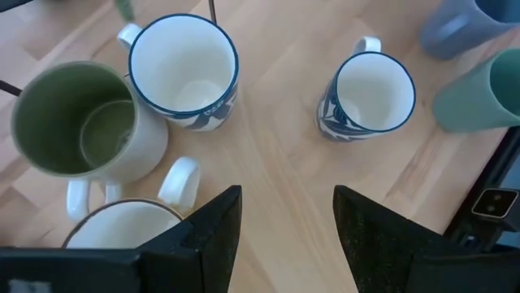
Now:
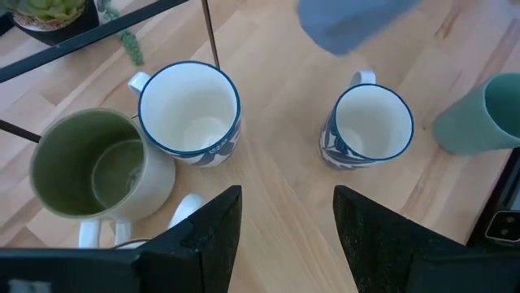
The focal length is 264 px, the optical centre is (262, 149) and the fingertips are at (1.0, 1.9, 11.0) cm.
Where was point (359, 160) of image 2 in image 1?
[358, 131]
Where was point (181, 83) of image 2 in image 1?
[175, 38]
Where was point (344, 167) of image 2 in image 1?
[340, 138]
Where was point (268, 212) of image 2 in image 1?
[262, 180]
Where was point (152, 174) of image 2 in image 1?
[143, 135]
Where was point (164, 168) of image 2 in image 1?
[156, 130]
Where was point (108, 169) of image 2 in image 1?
[97, 129]
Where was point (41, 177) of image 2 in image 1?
[25, 133]
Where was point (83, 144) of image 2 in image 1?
[70, 100]
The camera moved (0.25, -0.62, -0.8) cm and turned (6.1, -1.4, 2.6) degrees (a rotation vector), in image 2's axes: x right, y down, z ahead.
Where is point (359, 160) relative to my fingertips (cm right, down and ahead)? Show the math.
Match in image 1: (358, 131)
Lens distortion: small
Without the rotation = (358, 131) rotated by (-6.1, 1.4, -2.6) degrees = (365, 155)
Parallax in x = 365 − 359 = 6 px, too small to triangulate
Estimated depth ≈ 27.4 cm
Right of the camera = (x − centre x) × depth ÷ focal length = (359 − 262) × 27.4 ÷ 264 = 10.1 cm
Down from the camera = (y − centre y) × depth ÷ focal length = (160 − 149) × 27.4 ÷ 264 = 1.1 cm
From the fingertips = (right, down, depth) − fingertips = (10.1, 1.1, 27.4) − (1.0, 1.9, 11.0) = (9.1, -0.8, 16.4) cm
Is that point where the fingertips would close? no
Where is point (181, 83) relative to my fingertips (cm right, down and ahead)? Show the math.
Match in image 1: (175, 38)
Lens distortion: small
Without the rotation = (175, 38) rotated by (-6.1, 1.4, -2.6) degrees = (181, 74)
Parallax in y = 74 − 83 = -9 px, too small to triangulate
Estimated depth ≈ 23.5 cm
Right of the camera = (x − centre x) × depth ÷ focal length = (181 − 262) × 23.5 ÷ 264 = -7.2 cm
Down from the camera = (y − centre y) × depth ÷ focal length = (83 − 149) × 23.5 ÷ 264 = -5.9 cm
From the fingertips = (right, down, depth) − fingertips = (-7.2, -5.9, 23.5) − (1.0, 1.9, 11.0) = (-8.2, -7.8, 12.5) cm
Is that point where the fingertips would close? no
